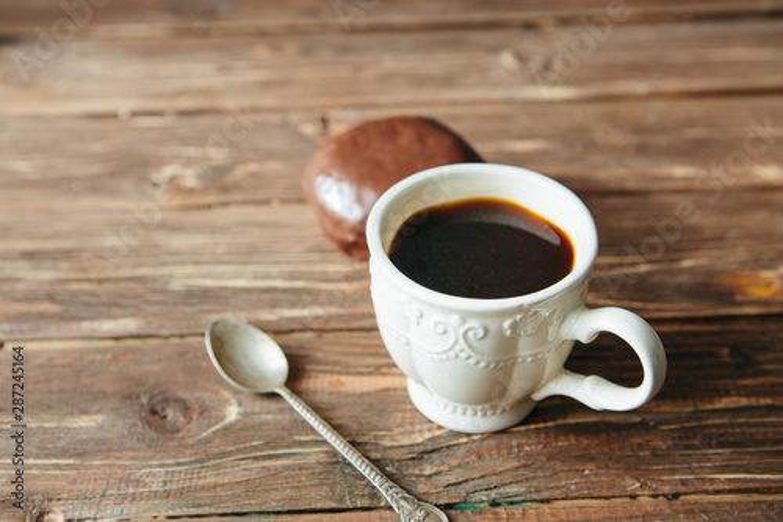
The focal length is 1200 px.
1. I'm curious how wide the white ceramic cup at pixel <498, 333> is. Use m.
0.092 metres
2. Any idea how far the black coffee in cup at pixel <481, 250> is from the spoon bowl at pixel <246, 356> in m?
0.106 metres
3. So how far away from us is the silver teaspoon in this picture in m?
0.471 metres
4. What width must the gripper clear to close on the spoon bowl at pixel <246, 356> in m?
0.024 metres
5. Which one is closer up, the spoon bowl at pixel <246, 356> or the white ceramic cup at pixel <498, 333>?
the white ceramic cup
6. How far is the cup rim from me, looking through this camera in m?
0.401 metres
